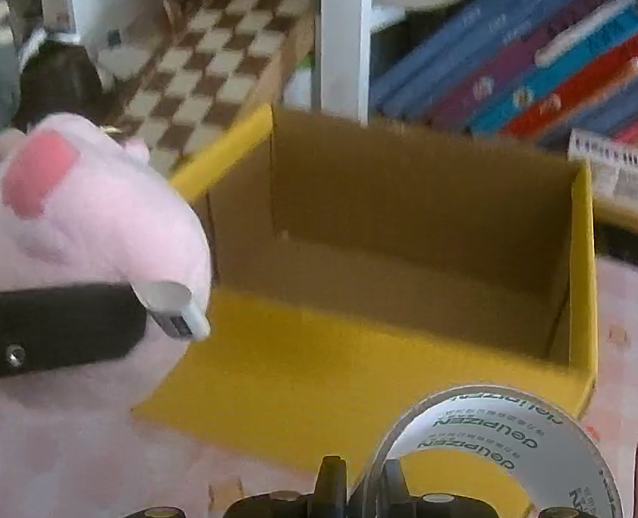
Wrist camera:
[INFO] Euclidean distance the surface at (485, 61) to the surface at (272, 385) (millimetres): 408
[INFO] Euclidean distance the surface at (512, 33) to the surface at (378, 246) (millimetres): 252
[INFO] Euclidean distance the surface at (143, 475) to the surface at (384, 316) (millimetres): 200
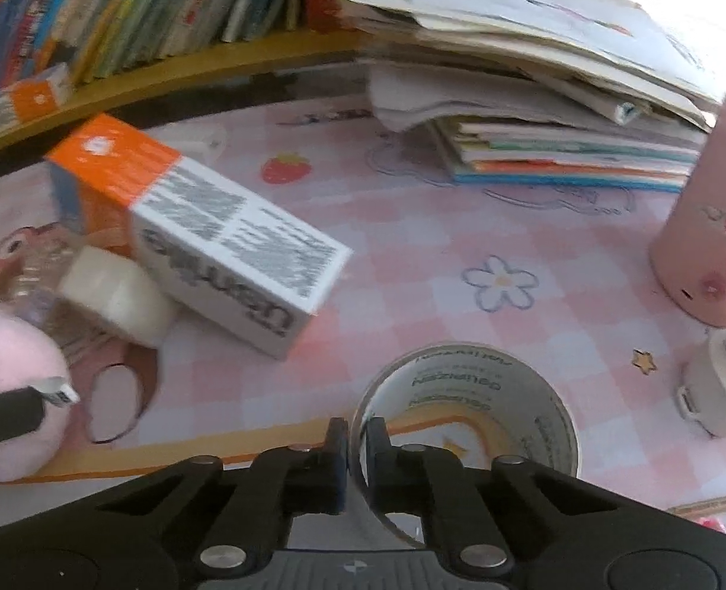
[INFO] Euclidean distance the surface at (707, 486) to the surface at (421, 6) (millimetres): 308
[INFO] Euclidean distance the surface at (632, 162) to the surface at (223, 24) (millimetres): 432
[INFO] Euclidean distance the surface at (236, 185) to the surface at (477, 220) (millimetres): 161
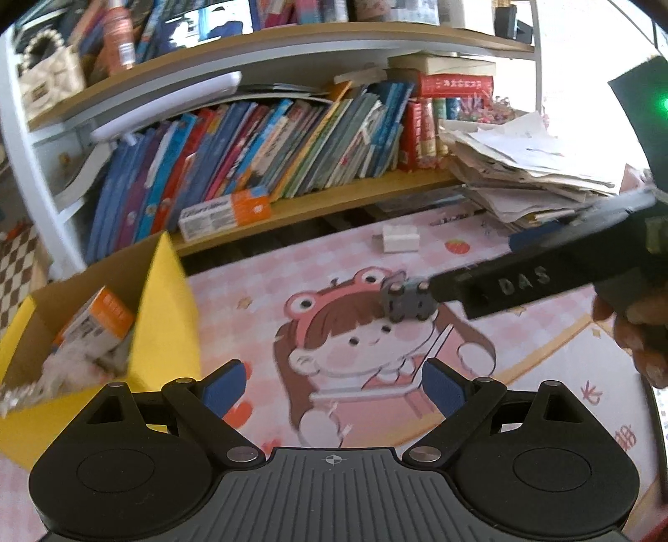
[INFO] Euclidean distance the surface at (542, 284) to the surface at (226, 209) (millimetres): 445
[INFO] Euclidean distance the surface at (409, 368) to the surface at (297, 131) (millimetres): 419
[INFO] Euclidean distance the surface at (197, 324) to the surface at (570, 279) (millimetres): 372
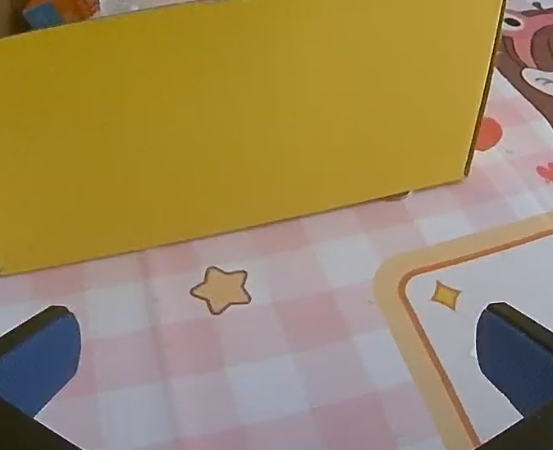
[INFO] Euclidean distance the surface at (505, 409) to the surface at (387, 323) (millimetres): 62
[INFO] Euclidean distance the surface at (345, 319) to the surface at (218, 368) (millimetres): 57
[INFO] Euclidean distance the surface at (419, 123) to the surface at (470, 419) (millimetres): 133
